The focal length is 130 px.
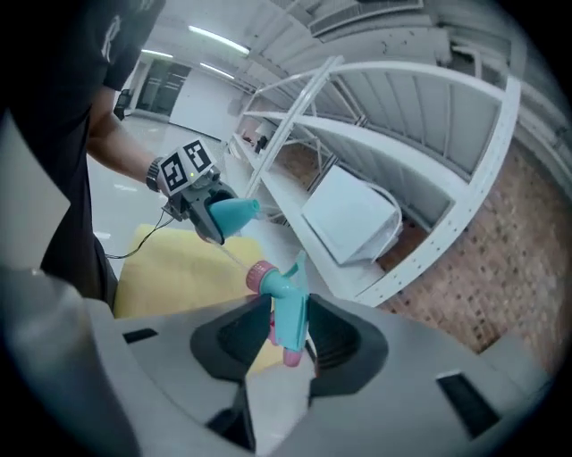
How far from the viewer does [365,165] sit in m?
0.728

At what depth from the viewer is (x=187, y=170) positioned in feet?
0.552

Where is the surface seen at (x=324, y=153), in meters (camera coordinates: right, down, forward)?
(0.362, -0.770, 1.236)

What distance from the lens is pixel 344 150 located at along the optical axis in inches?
30.45

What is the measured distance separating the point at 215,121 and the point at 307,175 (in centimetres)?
601.6

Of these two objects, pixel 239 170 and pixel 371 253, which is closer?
pixel 371 253

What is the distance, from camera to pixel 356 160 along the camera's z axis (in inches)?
30.98

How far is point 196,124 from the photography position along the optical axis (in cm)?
415.1

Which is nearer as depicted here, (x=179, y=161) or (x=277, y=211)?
(x=179, y=161)

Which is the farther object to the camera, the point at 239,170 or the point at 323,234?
the point at 239,170

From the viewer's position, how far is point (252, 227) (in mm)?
1093

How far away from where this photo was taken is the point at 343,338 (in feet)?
0.210

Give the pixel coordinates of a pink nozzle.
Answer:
(261, 278)

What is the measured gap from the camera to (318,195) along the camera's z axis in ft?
1.769

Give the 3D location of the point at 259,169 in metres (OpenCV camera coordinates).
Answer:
(-0.222, -0.459, 0.955)

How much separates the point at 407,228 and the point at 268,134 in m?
1.868

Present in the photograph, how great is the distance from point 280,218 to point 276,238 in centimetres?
41.0

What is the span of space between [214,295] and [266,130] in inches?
75.39
